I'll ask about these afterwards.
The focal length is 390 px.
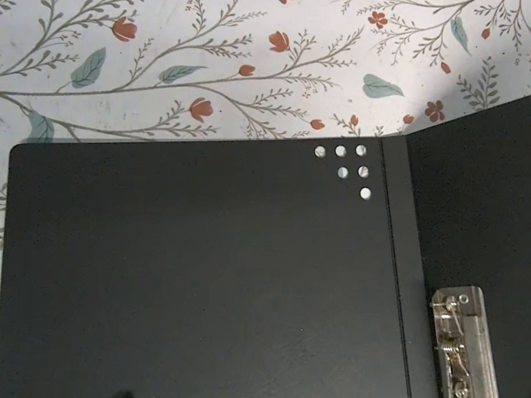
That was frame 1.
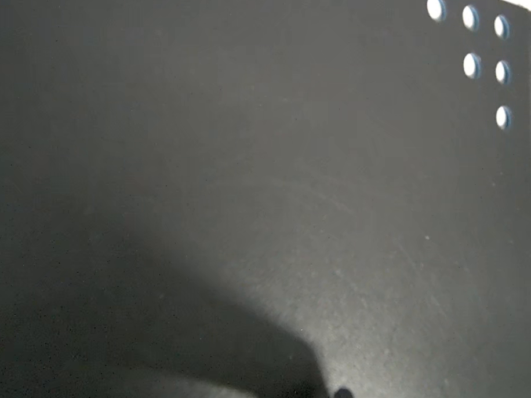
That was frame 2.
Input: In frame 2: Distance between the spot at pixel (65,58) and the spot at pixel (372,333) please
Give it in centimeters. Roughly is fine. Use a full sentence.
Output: As the crow flies, the spot at pixel (65,58) to the spot at pixel (372,333) is 9 cm.
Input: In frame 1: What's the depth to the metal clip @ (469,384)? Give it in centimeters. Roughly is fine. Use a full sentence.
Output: By my estimate, the metal clip @ (469,384) is 22 cm from the camera.
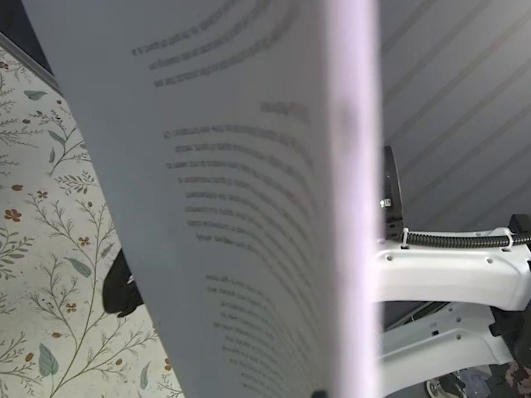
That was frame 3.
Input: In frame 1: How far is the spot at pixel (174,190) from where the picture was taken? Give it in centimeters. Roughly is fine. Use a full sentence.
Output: Along the camera's viewing axis, the spot at pixel (174,190) is 27 cm out.
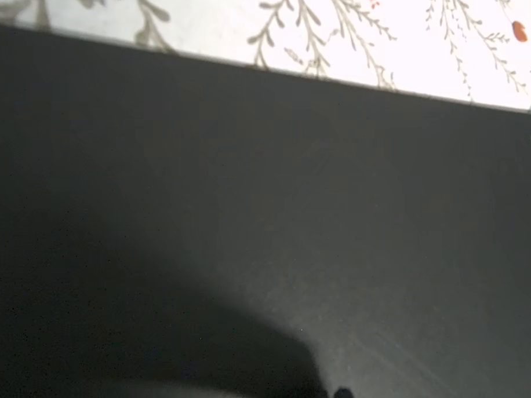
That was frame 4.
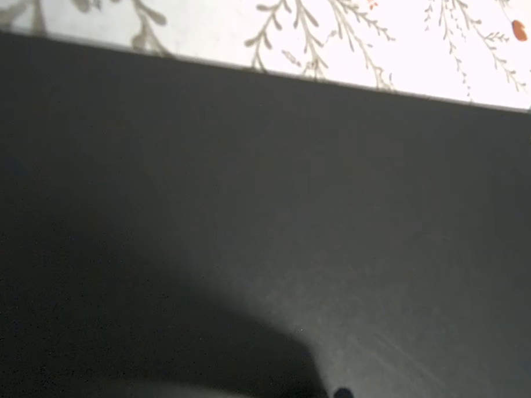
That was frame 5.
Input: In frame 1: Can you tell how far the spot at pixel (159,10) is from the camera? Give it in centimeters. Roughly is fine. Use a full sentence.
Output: By my estimate, the spot at pixel (159,10) is 29 cm from the camera.
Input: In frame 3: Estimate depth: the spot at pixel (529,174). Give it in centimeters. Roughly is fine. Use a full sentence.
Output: The estimated depth of the spot at pixel (529,174) from the camera is 60 cm.
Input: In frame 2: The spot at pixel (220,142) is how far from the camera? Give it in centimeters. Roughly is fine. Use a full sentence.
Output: The camera is separated from the spot at pixel (220,142) by 9 cm.
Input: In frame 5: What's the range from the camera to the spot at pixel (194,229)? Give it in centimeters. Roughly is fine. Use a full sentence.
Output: The camera's distance to the spot at pixel (194,229) comes out to 9 cm.
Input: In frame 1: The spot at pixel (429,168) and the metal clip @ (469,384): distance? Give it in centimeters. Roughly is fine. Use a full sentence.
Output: The distance from the spot at pixel (429,168) to the metal clip @ (469,384) is 13 cm.
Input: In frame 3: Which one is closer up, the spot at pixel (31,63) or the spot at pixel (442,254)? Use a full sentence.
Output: Of the spot at pixel (31,63) and the spot at pixel (442,254), the lower depth value goes to the spot at pixel (442,254).
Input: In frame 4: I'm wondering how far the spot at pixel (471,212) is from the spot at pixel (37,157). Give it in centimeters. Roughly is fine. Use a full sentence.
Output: The distance of the spot at pixel (37,157) from the spot at pixel (471,212) is about 12 cm.
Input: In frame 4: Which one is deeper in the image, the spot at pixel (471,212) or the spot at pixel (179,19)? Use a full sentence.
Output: Of the spot at pixel (179,19) and the spot at pixel (471,212), the more remote from the camera is the spot at pixel (471,212).
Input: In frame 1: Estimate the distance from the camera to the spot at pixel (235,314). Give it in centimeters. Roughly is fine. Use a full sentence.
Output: The spot at pixel (235,314) sits 25 cm from the camera.
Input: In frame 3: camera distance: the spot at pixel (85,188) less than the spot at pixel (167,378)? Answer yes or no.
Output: no
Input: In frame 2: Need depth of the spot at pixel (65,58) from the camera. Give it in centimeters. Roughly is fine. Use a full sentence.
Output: The depth of the spot at pixel (65,58) is 8 cm.
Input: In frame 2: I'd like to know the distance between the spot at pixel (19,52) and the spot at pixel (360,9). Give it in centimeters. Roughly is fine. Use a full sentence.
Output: The estimated distance from the spot at pixel (360,9) to the spot at pixel (19,52) is 8 cm.
